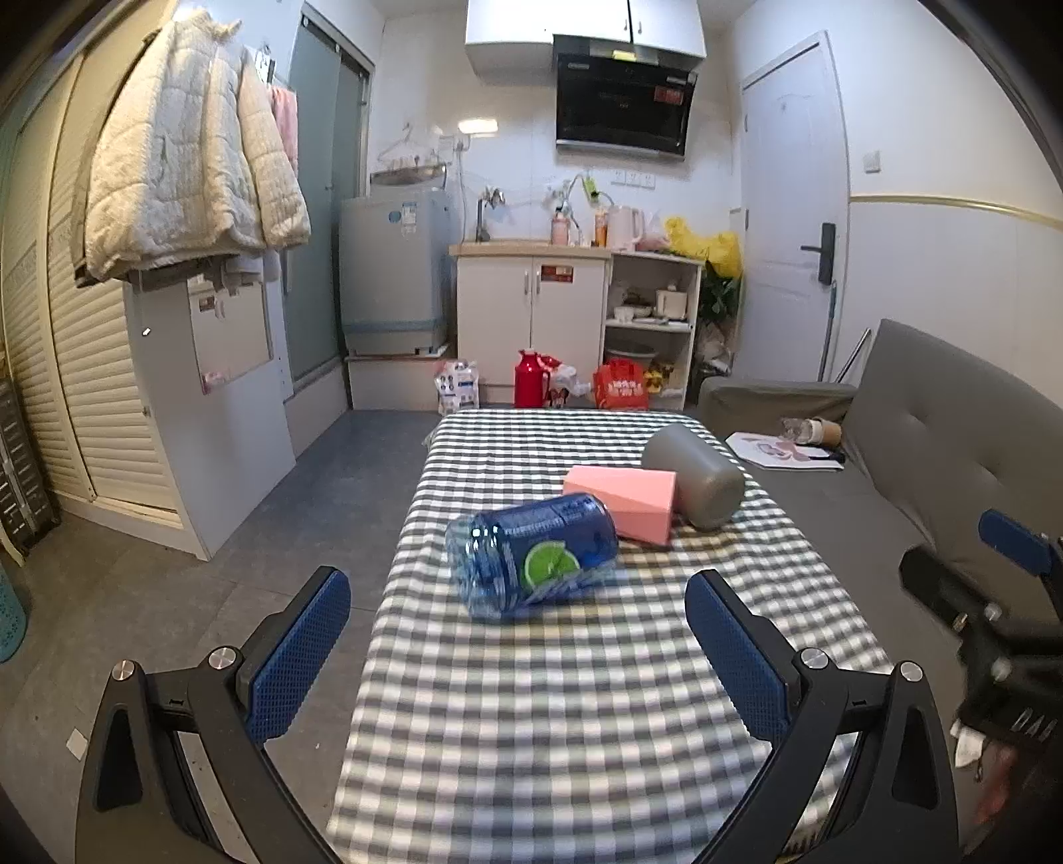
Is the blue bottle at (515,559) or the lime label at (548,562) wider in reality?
blue bottle
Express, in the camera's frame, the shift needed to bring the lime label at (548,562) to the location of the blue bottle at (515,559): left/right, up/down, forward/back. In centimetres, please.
2.2 to the left; 0.5 up; 0.9 back
